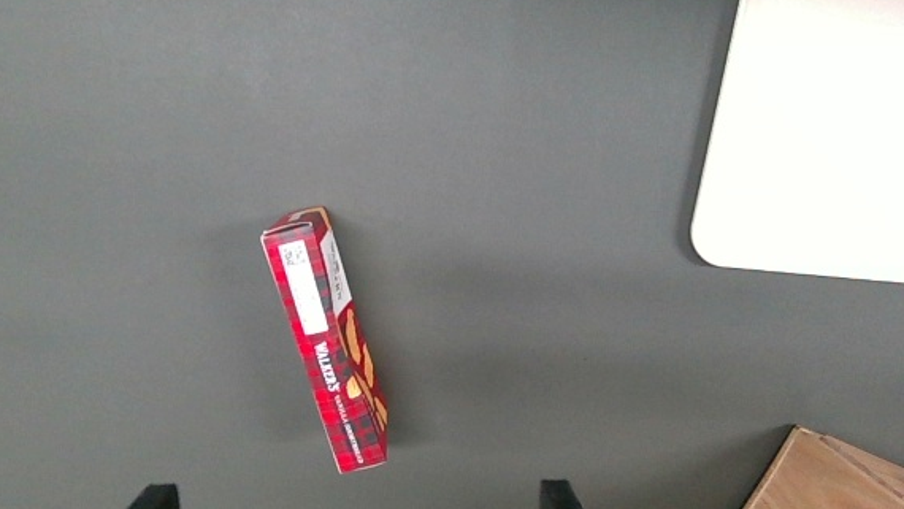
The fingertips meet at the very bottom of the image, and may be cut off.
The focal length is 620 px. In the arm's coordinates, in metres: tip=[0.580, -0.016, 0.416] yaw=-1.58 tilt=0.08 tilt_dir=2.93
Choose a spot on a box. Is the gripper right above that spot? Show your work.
Box: at (330, 338)
Where the gripper would land: (392, 235)
Gap right in the image ≈ -0.047 m
Gap up in the image ≈ -0.066 m
Image right, in the arm's axes = (cos(yaw), sin(yaw)) = (cos(-1.58), sin(-1.58)) = (-0.009, -1.000)
Image up, in the arm's axes = (-sin(yaw), cos(yaw)) = (1.000, -0.009)
Move = gap right × image right + gap up × image up = -0.047 × (-0.009, -1.000) + (-0.066) × (1.000, -0.009) = (-0.066, 0.048) m
Goal = tip + move = (0.580, -0.016) + (-0.066, 0.048) = (0.514, 0.032) m
Distance to move = √((-0.066)² + 0.048²) = 0.082 m
Lined up (within 0.02 m)? 0.082 ≥ 0.02, so no
